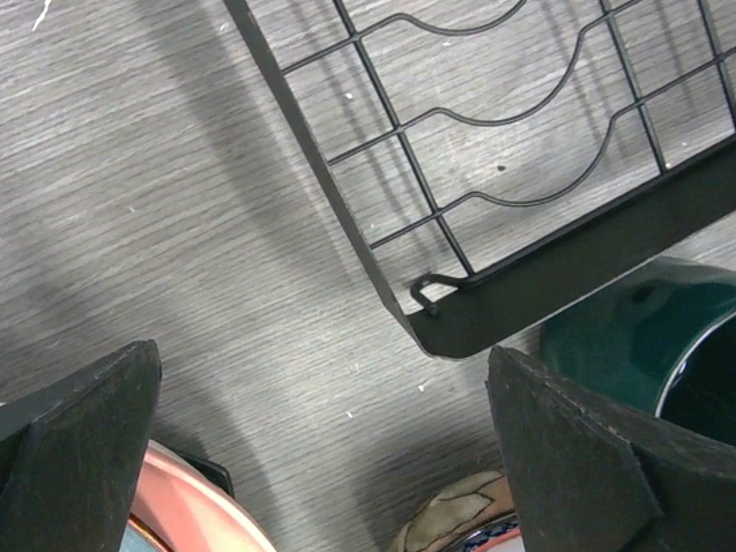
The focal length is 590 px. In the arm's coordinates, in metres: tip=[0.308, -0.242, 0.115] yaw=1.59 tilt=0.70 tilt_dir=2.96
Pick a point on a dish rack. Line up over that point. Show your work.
Dish rack: at (700, 70)
Spot straight below the gripper: (286, 282)
Gap right in the picture ≈ 0.180 m
Gap up in the picture ≈ 0.089 m
Picture right, in the arm's axes = (cos(yaw), sin(yaw)) = (cos(1.59), sin(1.59)) = (-0.019, 1.000)
Picture up, in the arm's axes = (-sin(yaw), cos(yaw)) = (-1.000, -0.019)
Move = gap right * picture right + gap up * picture up = 0.180 * (-0.019, 1.000) + 0.089 * (-1.000, -0.019) = (-0.092, 0.178) m
Target = tip + move = (0.308, -0.242) + (-0.092, 0.178) = (0.216, -0.064) m
Length of the move = sqrt((-0.092)^2 + 0.178^2) = 0.200 m
Already lined up (within 0.02 m)? 0.200 >= 0.02, so no
